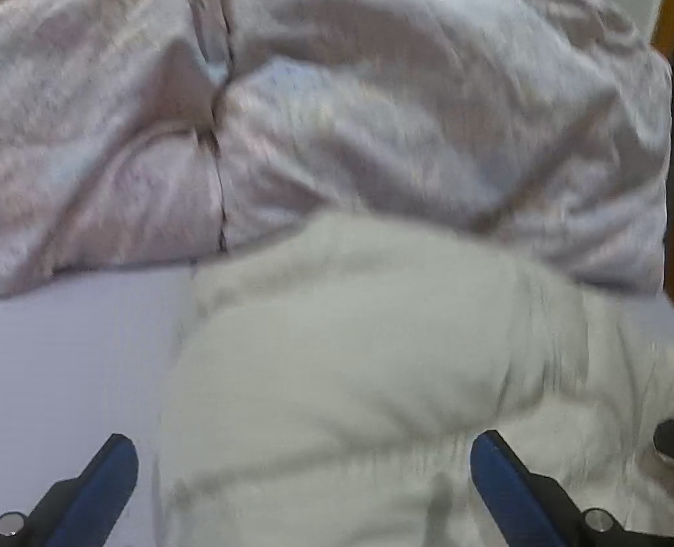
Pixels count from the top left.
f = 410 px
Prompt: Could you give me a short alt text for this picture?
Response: Gripper above rumpled cream and shiny pinkish-grey fabric

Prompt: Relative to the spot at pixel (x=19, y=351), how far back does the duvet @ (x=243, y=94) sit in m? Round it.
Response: 0.10 metres.

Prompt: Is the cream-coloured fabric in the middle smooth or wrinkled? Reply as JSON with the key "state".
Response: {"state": "wrinkled"}

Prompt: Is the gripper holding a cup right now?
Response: No, it isn't holding a cup.

